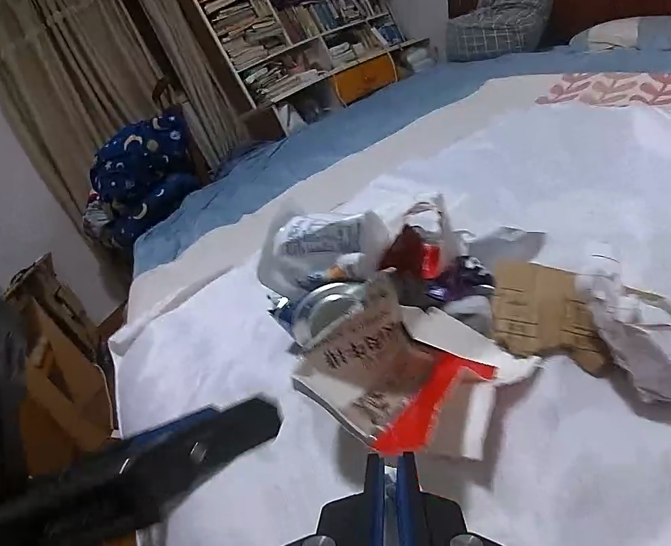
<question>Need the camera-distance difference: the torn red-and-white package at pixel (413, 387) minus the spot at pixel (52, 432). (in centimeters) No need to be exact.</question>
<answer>About -101 centimetres.</answer>
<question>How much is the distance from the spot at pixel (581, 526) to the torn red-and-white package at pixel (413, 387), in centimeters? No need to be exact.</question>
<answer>About 11 centimetres.</answer>
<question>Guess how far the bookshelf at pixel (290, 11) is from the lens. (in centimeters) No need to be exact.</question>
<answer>About 228 centimetres.</answer>
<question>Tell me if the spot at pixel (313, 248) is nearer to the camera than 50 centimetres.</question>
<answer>Yes.</answer>
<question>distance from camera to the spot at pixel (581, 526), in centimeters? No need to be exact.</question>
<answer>About 14 centimetres.</answer>
